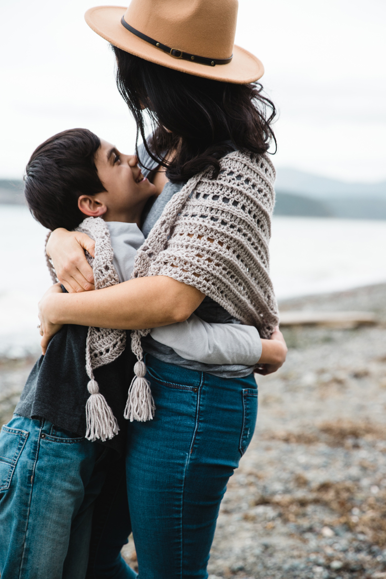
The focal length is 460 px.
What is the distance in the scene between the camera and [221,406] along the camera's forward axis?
4.26 ft

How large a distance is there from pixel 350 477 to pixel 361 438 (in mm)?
684

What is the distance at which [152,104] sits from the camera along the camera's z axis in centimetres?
125

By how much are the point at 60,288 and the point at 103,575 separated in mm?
1028

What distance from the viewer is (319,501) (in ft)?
9.84

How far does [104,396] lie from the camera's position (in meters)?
1.31

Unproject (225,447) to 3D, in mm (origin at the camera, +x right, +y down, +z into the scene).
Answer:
(92, 450, 1316)

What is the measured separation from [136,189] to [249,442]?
864 millimetres

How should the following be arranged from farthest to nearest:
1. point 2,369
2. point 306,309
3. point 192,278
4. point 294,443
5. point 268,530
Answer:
point 306,309 → point 2,369 → point 294,443 → point 268,530 → point 192,278

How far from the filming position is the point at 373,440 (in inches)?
149

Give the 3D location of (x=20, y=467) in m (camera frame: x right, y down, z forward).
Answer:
(-0.46, 0.47, 1.23)

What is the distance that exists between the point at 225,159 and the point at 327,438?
10.8ft

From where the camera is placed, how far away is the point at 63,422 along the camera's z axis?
1237 mm

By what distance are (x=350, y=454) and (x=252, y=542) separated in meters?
1.29

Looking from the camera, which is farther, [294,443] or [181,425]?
[294,443]

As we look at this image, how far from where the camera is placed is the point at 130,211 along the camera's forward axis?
59.6 inches

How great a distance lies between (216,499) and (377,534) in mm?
1752

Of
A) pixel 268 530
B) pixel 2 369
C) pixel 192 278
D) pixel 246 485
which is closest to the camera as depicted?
pixel 192 278

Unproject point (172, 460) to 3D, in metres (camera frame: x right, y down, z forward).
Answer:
(-0.05, 0.47, 1.26)

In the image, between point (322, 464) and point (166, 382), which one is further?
point (322, 464)

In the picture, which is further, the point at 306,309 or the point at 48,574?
the point at 306,309

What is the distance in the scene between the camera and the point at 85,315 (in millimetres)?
1215

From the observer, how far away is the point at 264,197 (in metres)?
1.29
